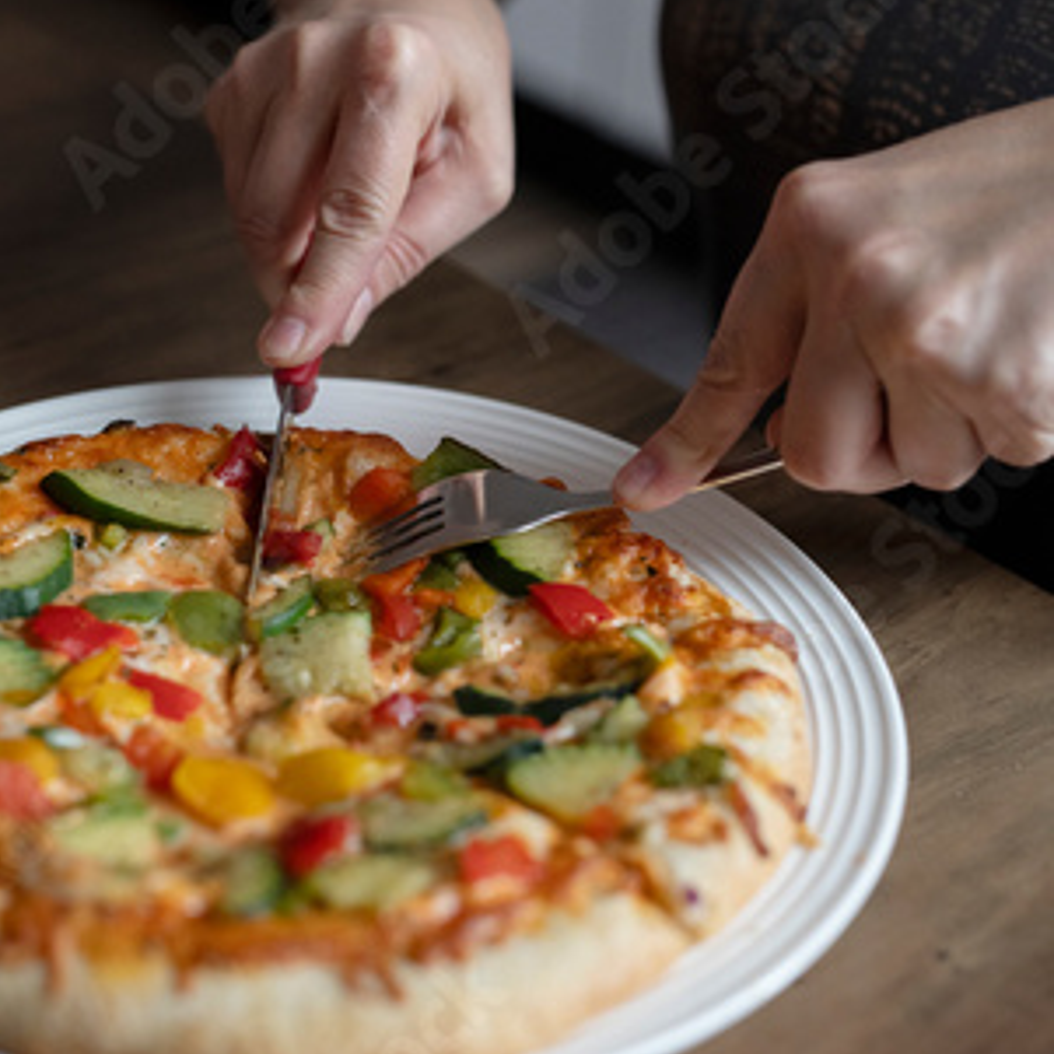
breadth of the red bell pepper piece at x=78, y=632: 1.4 cm
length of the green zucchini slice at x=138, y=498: 5.4 cm
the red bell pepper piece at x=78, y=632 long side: 3.0 cm
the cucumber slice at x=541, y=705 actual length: 4.8 cm
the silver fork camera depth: 85.7 cm
